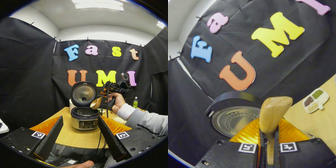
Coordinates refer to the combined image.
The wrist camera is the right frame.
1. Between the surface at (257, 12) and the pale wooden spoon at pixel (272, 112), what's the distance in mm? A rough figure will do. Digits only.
872
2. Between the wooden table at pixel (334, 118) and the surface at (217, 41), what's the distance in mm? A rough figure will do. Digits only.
1055
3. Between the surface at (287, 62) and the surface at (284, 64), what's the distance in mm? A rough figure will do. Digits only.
31
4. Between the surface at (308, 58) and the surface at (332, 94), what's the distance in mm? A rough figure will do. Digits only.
360
